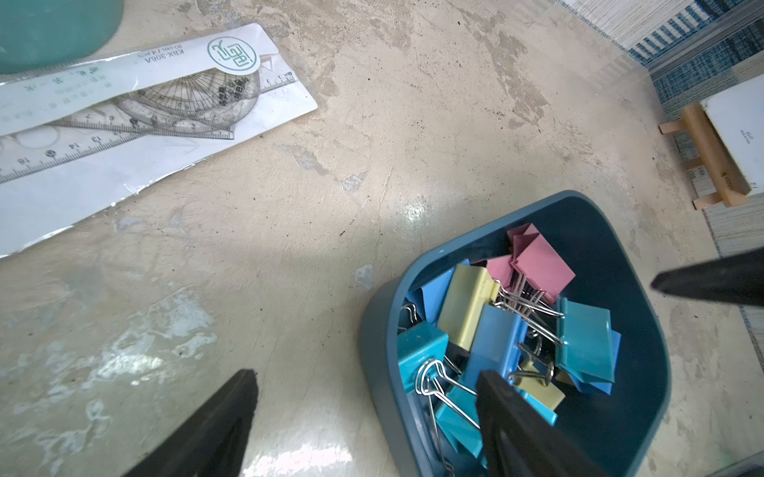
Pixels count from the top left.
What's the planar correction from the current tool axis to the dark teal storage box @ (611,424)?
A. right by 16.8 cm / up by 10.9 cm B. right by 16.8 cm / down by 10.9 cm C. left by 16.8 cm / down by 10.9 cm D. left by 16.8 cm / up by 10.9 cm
B

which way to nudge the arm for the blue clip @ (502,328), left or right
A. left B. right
B

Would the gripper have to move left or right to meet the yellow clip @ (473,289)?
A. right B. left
A

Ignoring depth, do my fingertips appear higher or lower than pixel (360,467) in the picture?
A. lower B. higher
B

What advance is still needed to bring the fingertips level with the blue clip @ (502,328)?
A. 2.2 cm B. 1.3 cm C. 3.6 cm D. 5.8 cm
D

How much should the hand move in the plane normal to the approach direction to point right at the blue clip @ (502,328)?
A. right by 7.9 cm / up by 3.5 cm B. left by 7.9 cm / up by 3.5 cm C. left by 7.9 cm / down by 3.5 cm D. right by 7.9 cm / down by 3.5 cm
D

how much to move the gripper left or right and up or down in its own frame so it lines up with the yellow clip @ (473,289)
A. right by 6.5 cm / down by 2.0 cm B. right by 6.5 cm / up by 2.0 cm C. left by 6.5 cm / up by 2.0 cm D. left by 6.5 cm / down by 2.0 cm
A

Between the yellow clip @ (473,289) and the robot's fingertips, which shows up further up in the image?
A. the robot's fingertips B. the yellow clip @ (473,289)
B

